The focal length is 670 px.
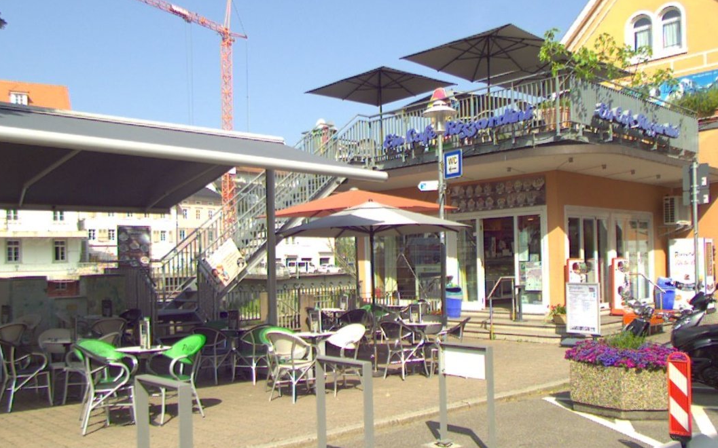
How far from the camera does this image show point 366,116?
1700 cm

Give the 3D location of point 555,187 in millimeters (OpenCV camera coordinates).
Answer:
(4007, -717, 14291)

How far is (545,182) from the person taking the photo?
1441cm

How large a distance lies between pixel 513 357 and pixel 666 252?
857 centimetres

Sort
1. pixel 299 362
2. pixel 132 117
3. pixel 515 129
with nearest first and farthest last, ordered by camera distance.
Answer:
1. pixel 299 362
2. pixel 132 117
3. pixel 515 129

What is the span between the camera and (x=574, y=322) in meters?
12.8

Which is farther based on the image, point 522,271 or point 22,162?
point 522,271

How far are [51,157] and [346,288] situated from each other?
8446mm

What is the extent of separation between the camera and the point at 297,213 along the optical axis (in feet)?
48.4

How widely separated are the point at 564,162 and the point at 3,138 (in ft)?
36.7

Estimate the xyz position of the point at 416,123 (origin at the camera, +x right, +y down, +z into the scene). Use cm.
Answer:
(132, -223, 1593)

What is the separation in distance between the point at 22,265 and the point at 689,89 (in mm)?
52476

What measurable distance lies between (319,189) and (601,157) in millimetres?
6058

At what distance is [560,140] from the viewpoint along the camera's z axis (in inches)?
560

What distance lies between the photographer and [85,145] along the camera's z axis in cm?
589

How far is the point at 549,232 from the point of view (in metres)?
14.4

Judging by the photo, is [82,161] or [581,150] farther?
[581,150]

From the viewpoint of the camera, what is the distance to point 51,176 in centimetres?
975

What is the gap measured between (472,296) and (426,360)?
4990 mm

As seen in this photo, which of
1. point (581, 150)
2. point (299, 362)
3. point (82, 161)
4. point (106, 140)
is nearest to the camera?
point (106, 140)

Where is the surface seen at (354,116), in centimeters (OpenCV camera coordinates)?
(-12, -253, 1671)

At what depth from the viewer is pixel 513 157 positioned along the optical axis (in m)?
13.5

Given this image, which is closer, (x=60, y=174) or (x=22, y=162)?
(x=22, y=162)
